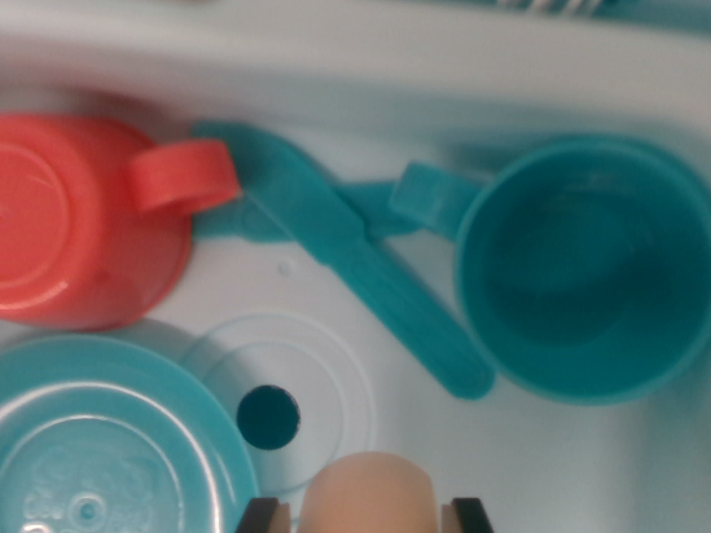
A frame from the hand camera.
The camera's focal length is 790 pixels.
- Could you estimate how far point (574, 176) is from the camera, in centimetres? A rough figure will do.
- 19 centimetres
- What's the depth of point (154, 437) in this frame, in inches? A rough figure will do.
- 9 inches
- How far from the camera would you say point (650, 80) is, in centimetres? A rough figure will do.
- 15 centimetres
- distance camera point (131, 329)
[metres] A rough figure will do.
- 0.22 metres
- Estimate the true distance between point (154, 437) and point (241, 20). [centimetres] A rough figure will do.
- 12 centimetres
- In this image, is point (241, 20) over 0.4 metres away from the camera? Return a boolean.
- False
